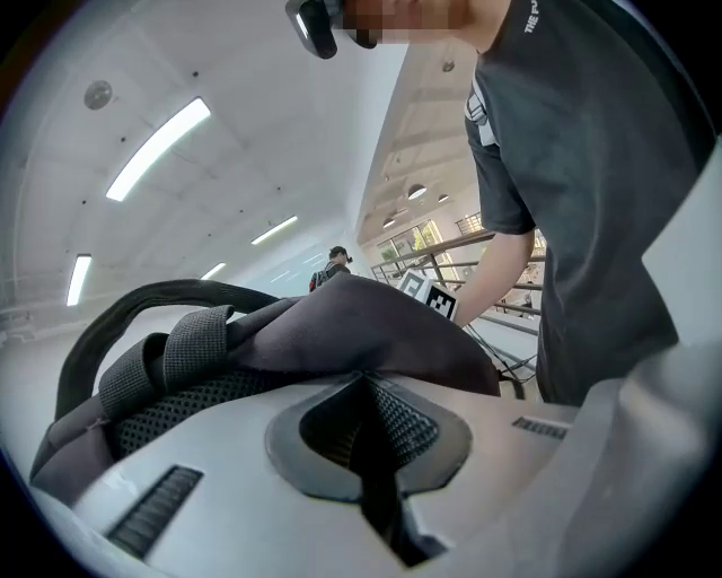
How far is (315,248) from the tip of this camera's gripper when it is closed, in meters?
5.247

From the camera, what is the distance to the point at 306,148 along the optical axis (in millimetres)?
2691

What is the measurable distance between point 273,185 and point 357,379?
439.4 cm

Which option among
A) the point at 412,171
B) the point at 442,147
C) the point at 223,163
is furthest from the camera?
the point at 412,171

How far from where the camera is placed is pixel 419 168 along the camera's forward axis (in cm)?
462.3

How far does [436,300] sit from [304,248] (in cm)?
519.7

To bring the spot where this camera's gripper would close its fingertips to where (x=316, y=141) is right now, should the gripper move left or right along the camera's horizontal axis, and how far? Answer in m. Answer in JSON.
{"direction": "left", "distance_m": 0.882}

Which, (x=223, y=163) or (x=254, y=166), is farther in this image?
(x=254, y=166)

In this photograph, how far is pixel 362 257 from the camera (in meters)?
5.128

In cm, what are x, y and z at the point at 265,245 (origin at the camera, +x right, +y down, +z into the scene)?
(-289.7, -131.3, 467.8)

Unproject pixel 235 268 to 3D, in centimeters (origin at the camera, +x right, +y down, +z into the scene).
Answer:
(-389.8, -64.5, 454.6)

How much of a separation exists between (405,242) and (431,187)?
2.354 meters

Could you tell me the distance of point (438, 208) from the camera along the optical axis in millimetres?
6414

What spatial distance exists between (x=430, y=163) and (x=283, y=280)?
5.840 m

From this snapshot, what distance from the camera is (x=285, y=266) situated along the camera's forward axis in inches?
191.62

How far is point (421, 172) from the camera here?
4781mm

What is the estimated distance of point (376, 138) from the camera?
1391 mm

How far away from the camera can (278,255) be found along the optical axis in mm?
4798

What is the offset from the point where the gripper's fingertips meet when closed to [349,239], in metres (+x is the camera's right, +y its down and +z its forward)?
(-0.392, -1.545, 4.947)

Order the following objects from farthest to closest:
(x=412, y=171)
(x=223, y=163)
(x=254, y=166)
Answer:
(x=412, y=171) > (x=254, y=166) > (x=223, y=163)

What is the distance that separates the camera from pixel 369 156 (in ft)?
5.664

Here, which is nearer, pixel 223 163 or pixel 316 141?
pixel 223 163

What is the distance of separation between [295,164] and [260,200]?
1.233 m

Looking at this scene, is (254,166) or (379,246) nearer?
(254,166)

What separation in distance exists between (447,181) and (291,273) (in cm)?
650.9

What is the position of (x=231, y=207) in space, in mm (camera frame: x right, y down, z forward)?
(-2893, -1827, 3050)
